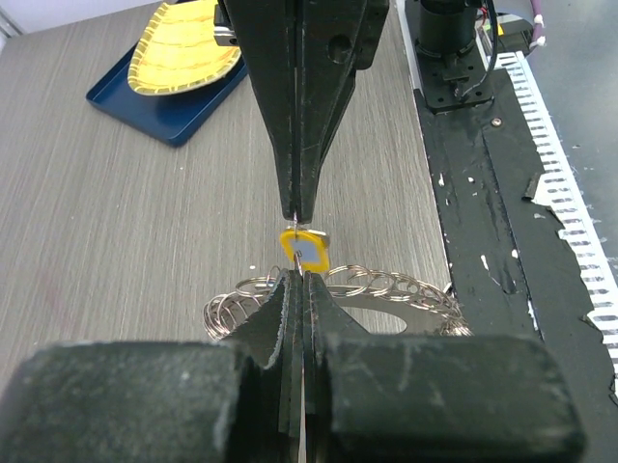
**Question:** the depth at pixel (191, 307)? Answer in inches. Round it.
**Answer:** 15 in

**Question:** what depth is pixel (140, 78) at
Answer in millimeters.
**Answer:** 513 mm

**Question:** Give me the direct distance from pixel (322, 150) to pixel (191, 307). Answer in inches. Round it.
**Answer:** 11 in

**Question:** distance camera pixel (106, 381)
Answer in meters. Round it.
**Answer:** 0.03 m

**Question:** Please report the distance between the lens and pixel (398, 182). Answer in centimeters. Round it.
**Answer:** 39 cm

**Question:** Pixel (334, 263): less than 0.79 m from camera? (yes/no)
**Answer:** yes

